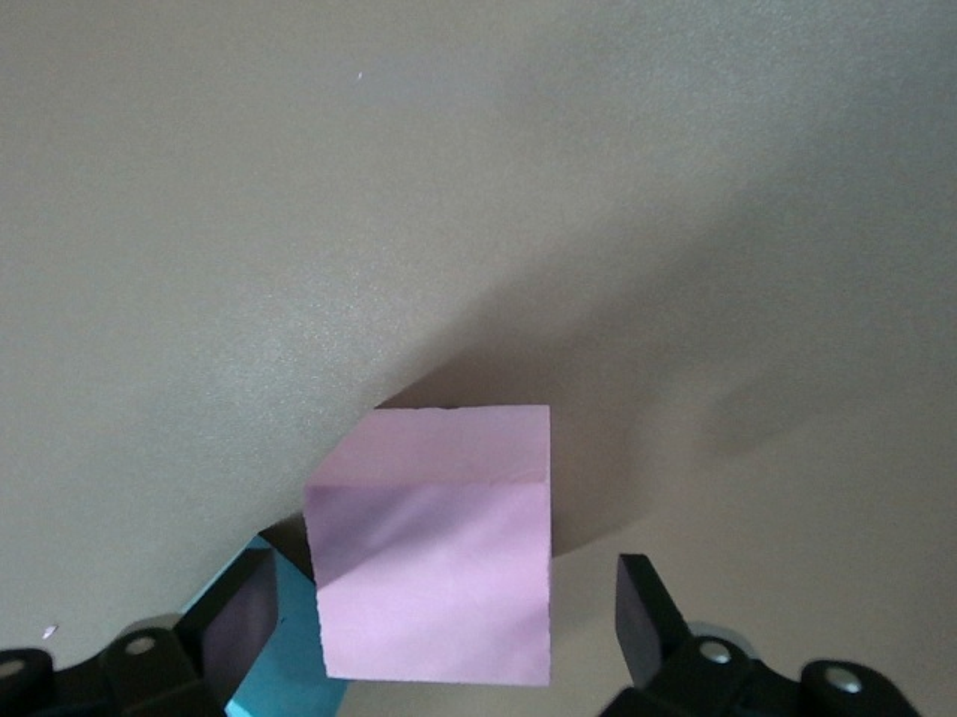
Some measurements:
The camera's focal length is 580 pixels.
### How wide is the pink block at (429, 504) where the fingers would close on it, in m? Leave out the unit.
0.061

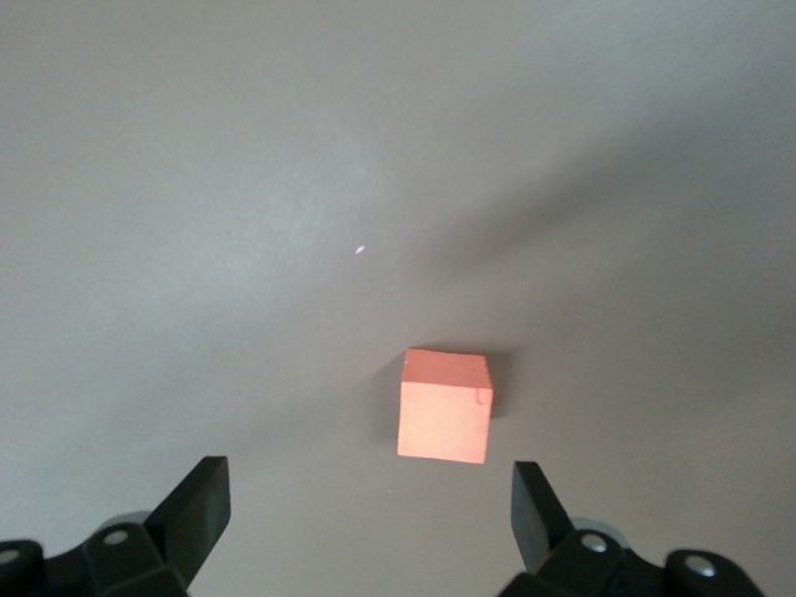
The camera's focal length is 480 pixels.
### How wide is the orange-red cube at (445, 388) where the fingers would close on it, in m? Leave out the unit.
0.062

